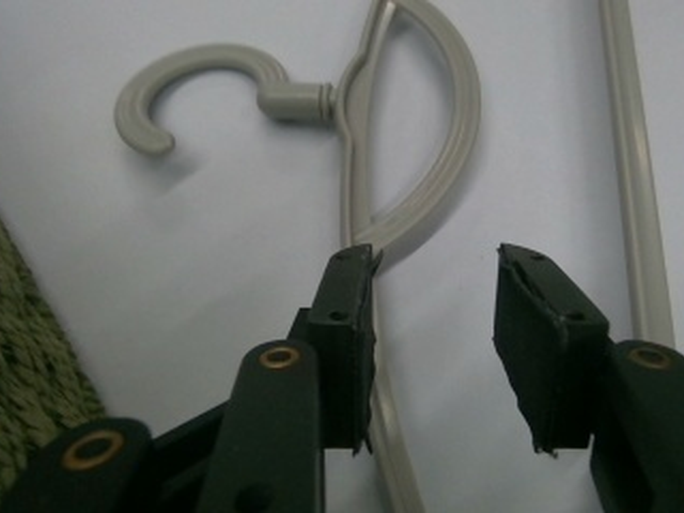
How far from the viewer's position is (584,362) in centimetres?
6.7

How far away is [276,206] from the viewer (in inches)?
6.62

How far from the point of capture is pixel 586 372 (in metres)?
0.068

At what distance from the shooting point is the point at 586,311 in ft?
0.229

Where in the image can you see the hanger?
(437,129)

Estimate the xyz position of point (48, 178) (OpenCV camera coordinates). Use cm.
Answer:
(-10.9, -2.9, 18.4)

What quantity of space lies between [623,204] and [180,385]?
158 mm

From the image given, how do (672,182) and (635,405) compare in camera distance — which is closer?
(635,405)

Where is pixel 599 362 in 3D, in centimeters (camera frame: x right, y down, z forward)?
(3.9, 1.6, 6.7)

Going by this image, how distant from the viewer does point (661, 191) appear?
6.00 inches

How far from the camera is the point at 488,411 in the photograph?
0.133 metres

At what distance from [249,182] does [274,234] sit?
2.4 cm

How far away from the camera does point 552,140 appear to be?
0.165 meters

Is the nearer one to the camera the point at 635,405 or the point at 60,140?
the point at 635,405

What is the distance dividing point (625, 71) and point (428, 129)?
81 millimetres

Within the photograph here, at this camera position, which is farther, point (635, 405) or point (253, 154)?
point (253, 154)

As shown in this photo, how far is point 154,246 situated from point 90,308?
2.8 centimetres

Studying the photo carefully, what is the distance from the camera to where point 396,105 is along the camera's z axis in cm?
17.9
